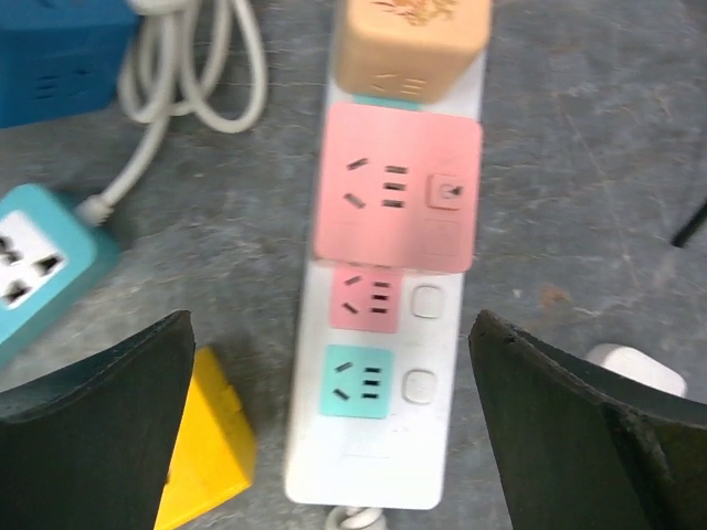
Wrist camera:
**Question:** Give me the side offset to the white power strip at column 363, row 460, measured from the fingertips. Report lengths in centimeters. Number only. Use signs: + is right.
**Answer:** +1.5

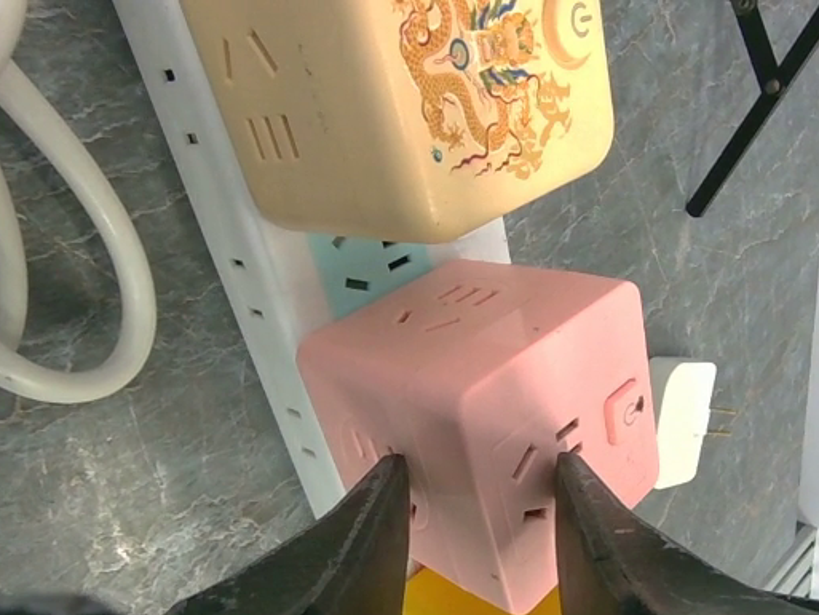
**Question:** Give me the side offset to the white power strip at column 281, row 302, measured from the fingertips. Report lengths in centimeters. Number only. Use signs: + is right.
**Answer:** -4.7

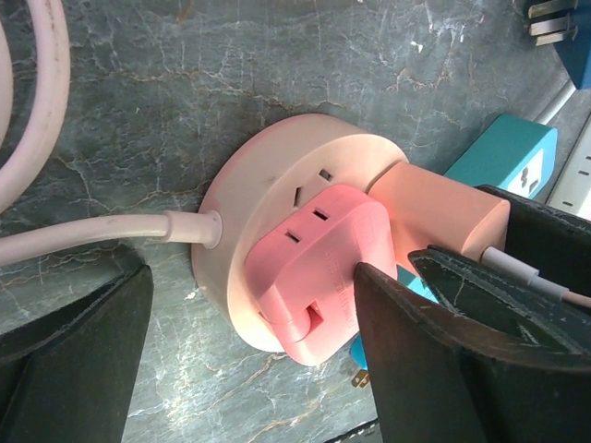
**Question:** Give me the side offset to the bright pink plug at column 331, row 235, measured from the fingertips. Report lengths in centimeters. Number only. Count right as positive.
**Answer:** +2.7

